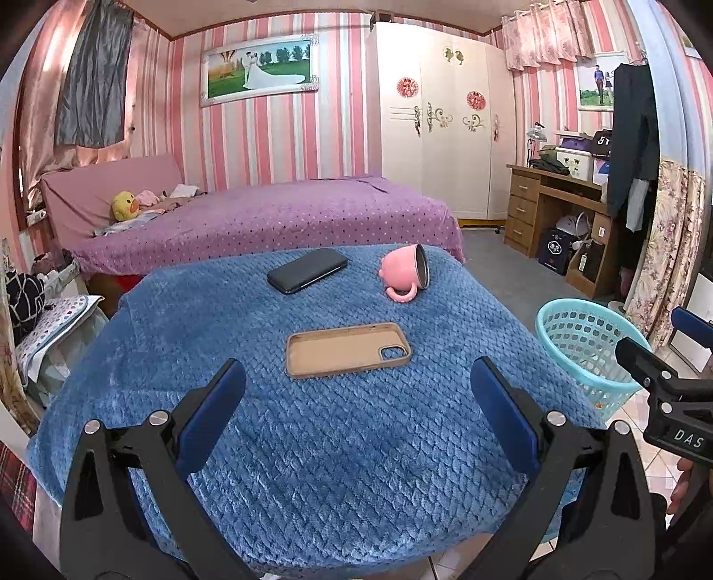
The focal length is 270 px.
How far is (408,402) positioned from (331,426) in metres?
0.082

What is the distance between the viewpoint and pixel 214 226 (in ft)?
3.616

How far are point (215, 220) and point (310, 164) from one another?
193.9 cm

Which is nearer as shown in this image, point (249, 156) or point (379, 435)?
point (379, 435)

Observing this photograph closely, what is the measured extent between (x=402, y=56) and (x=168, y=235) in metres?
2.476

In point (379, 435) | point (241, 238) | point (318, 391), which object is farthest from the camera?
point (241, 238)

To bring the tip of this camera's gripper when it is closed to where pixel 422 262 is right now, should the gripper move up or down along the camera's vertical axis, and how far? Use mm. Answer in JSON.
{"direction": "up", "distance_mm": 75}

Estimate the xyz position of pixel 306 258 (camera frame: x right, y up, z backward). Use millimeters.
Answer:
(-101, 52, -558)

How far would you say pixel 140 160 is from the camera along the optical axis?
5.821 feet

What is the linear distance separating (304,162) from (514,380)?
3016 millimetres

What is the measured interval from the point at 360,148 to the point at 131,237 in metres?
2.490

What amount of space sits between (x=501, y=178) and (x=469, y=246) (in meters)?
1.117

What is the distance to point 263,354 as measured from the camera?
1.105 feet

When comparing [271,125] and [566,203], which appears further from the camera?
[271,125]

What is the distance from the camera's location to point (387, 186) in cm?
182.2

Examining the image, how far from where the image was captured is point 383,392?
27.8cm

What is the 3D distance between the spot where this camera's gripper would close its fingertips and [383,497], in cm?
14.5

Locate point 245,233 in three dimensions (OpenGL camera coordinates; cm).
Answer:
(-46.6, 21.4, -108.1)

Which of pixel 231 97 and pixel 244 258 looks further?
pixel 231 97

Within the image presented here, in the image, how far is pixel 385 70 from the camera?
6.453ft

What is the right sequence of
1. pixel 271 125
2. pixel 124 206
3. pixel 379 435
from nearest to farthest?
pixel 379 435 < pixel 124 206 < pixel 271 125

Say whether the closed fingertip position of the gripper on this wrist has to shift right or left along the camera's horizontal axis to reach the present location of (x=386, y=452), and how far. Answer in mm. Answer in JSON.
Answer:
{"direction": "right", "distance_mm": 27}

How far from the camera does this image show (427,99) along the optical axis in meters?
2.138

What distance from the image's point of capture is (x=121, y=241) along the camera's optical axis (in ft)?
3.376

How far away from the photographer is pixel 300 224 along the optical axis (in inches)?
44.07

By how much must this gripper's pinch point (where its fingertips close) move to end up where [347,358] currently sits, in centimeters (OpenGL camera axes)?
(-1.1, -5.5, -19.6)

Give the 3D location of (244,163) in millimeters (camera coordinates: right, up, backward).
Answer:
(-1238, 1344, -2681)
